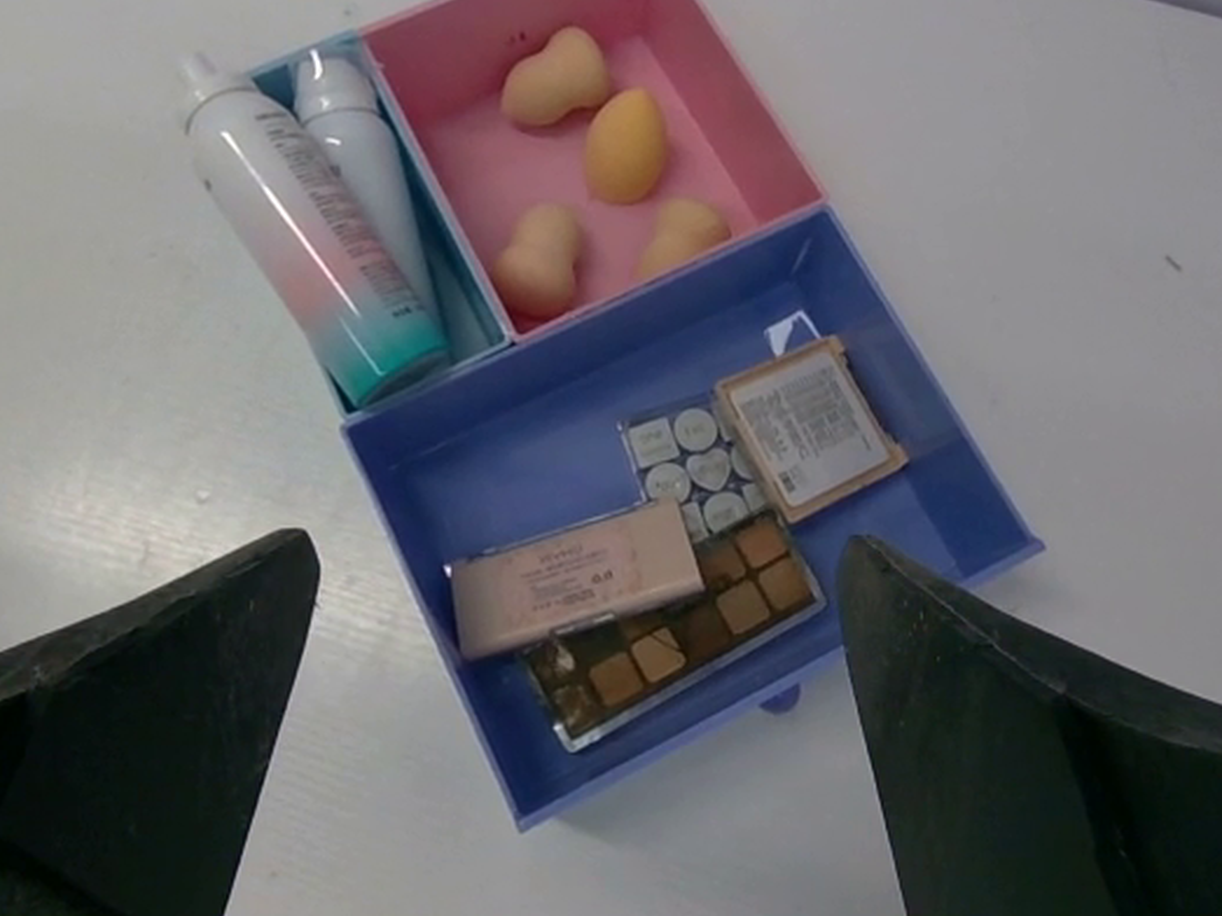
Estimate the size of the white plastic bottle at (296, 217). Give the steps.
Physical size ≈ 16.1 cm
Edges: (189, 56), (406, 384)
Apparent size = √((406 - 189)² + (384 - 56)²) = 393 px
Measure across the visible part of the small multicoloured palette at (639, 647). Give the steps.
Physical size ≈ 12.5 cm
Edges: (546, 703), (797, 553)
Apparent size = √((797 - 546)² + (703 - 553)²) = 292 px
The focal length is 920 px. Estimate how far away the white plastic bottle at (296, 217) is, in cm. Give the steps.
Depth = focal length · physical size / apparent size = 920 · 16.1 / 393 = 37.7 cm
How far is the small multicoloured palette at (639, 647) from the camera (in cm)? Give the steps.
Depth = focal length · physical size / apparent size = 920 · 12.5 / 292 = 39.4 cm
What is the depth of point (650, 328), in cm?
42.2
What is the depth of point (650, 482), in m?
0.412
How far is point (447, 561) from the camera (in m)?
0.412
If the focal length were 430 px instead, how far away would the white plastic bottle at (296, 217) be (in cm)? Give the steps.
Depth = focal length · physical size / apparent size = 430 · 16.1 / 393 = 17.6 cm
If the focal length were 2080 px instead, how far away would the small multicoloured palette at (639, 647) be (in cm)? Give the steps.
Depth = focal length · physical size / apparent size = 2080 · 12.5 / 292 = 89.0 cm
